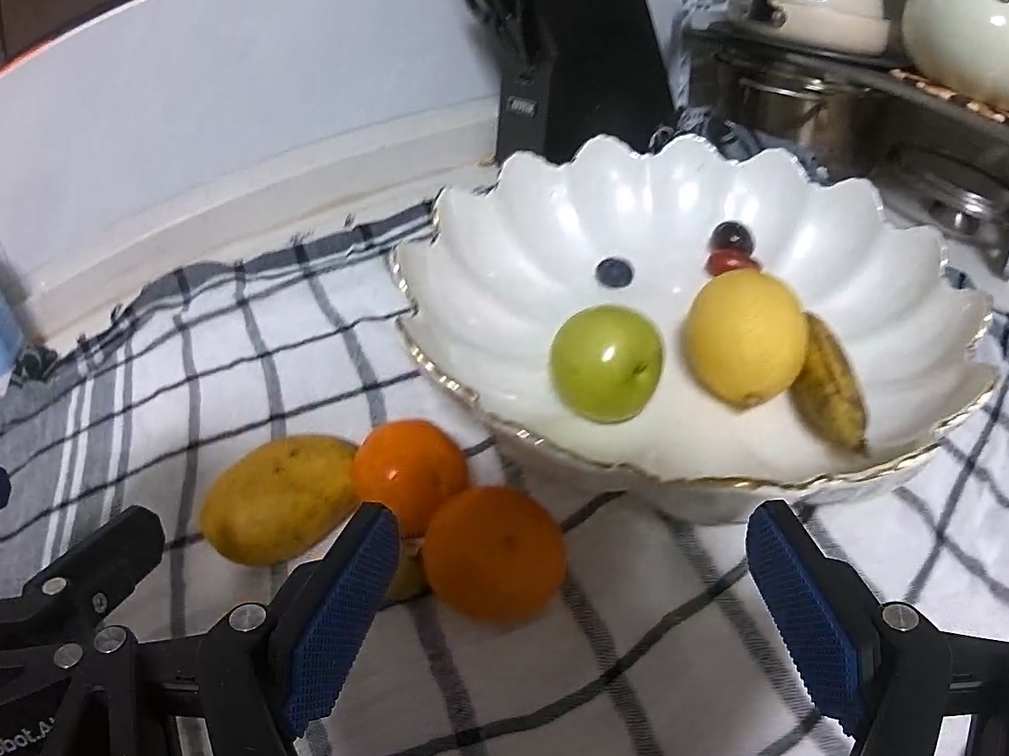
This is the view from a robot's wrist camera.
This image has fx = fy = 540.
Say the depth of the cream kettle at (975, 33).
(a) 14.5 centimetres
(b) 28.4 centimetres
b
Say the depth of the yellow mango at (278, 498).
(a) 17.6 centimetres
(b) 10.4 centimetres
a
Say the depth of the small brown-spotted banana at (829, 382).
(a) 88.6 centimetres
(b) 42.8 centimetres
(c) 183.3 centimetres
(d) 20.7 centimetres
d
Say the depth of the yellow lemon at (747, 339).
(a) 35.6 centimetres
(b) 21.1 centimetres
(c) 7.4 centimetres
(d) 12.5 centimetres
b
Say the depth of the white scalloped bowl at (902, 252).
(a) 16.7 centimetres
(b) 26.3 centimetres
b
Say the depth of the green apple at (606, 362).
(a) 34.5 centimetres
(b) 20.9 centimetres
b
